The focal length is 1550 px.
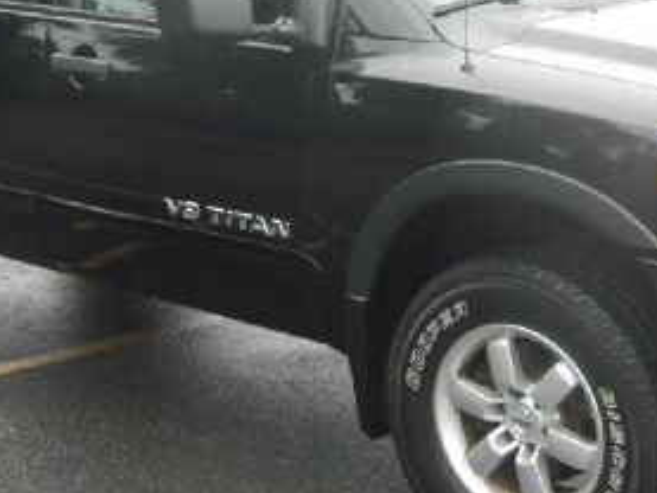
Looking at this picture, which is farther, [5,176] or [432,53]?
[5,176]

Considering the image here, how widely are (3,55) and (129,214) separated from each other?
71cm

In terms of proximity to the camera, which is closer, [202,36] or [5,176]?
[202,36]

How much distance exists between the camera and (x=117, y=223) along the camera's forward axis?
4562 millimetres

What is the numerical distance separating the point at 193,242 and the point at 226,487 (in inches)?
27.9

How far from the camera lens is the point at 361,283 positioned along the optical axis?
12.9 ft

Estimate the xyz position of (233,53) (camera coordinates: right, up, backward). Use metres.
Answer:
(-0.25, 0.52, -4.15)

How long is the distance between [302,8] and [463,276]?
0.83 meters

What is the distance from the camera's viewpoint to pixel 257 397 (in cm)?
526

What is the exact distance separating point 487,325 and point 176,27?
3.44 ft

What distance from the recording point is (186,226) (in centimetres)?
436

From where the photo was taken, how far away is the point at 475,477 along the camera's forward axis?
3.85m

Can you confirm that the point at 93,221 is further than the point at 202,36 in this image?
Yes

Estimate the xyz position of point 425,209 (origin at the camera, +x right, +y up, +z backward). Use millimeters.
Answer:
(238, 90, -3801)

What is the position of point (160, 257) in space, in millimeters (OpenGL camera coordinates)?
(-485, -30, -4486)

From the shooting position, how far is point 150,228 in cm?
446

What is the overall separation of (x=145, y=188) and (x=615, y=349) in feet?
5.09

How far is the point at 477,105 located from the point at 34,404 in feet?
7.29

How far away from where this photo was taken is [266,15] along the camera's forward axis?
4.14 metres

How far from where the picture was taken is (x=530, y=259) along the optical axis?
3665 mm

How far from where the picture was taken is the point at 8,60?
188 inches
